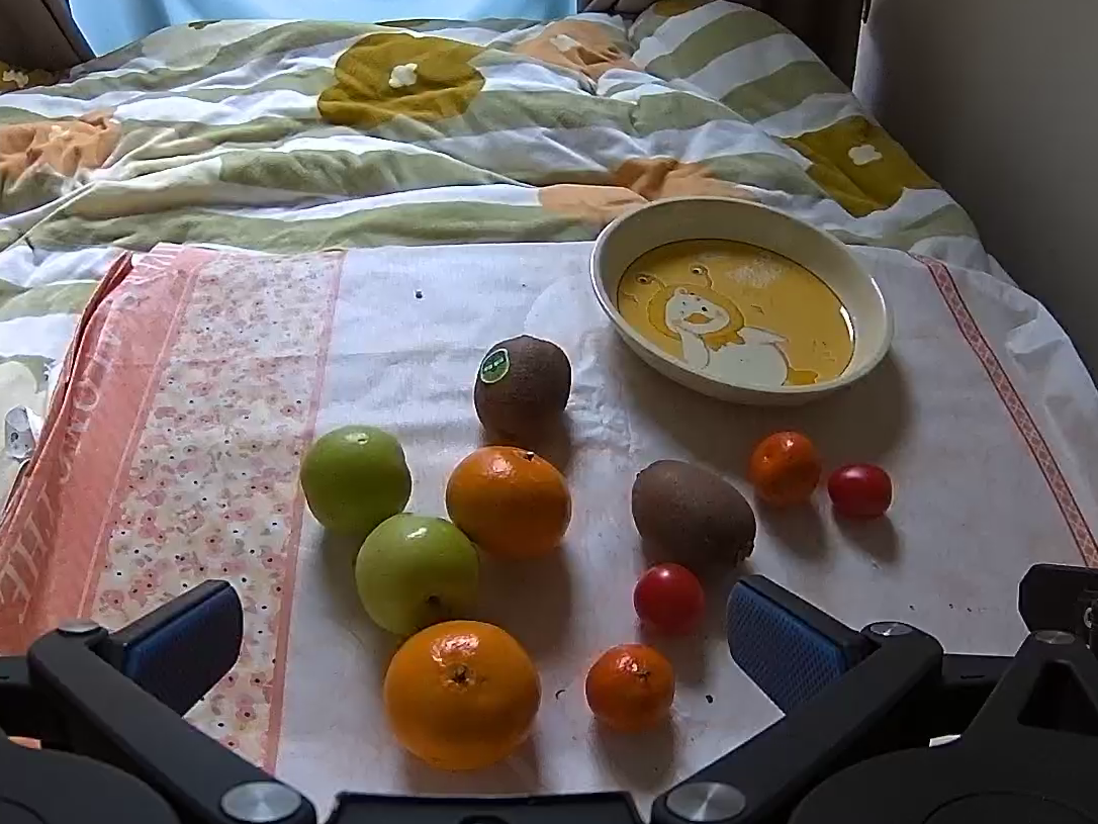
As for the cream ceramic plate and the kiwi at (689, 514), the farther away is the cream ceramic plate.
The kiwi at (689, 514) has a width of 0.062 m.
